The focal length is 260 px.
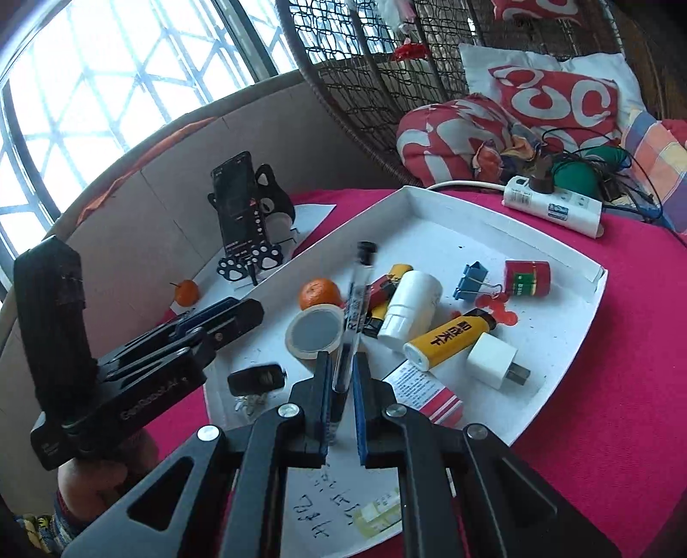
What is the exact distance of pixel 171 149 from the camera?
1.193 ft

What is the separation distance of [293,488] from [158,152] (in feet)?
1.761

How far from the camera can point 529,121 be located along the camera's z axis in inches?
16.24

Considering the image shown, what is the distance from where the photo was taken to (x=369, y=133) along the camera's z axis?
0.423 meters

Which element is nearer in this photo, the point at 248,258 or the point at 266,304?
the point at 266,304

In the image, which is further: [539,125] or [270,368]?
[539,125]

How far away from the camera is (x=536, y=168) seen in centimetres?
21.6

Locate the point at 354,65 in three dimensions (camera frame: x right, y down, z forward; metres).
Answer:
(0.030, -0.494, 0.423)

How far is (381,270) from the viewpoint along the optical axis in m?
0.280

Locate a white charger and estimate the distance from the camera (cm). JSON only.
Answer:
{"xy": [493, 363], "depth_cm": 14.3}

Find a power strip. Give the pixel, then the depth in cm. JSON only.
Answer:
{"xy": [553, 208], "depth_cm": 20.8}

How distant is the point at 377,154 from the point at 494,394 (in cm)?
38.6

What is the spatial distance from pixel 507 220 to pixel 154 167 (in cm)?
53.3

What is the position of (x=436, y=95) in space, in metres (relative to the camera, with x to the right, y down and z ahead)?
(0.259, -0.527, 0.536)

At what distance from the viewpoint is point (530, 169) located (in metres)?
0.357

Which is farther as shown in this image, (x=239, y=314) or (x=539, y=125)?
(x=539, y=125)

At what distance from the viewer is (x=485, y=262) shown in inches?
9.08

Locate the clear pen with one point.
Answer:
(354, 309)

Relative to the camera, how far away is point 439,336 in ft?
0.526

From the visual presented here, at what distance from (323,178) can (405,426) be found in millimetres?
662
